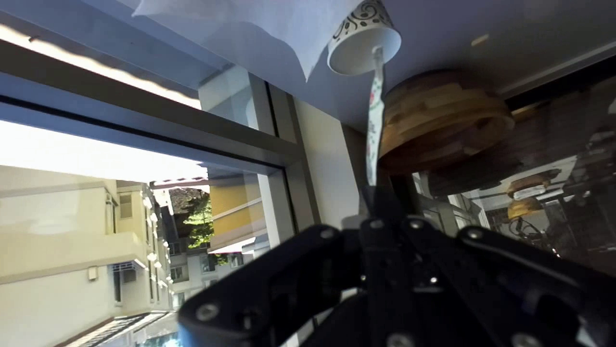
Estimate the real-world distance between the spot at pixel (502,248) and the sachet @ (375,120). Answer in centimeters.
About 7.2 cm
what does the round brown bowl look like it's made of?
it looks like it's made of wood.
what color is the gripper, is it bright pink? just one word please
black
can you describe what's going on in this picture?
a black gripper is holding a slim patterned strip up to a small decorated cup, with a round wooden bowl next to it. there's a big window on the left with pale buildings outside in bright daylight, and the whole view is tilted.
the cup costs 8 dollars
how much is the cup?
the cup costs 8 dollars.
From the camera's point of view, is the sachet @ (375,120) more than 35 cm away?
No
